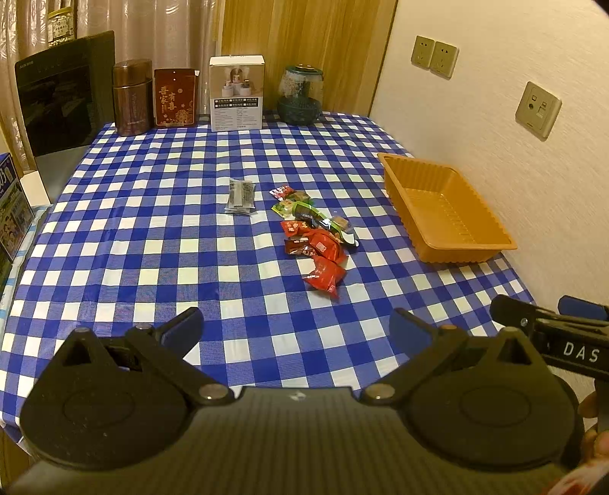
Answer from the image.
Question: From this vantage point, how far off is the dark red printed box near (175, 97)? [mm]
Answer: 605 millimetres.

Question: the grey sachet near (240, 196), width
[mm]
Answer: 40 millimetres.

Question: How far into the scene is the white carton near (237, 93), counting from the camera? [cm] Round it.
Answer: 62 centimetres.

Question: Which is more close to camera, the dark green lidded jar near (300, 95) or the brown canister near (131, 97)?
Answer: The brown canister.

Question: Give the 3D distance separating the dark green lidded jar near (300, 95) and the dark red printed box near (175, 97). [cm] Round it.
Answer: 32 centimetres.

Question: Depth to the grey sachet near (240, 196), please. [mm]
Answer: 463 millimetres.

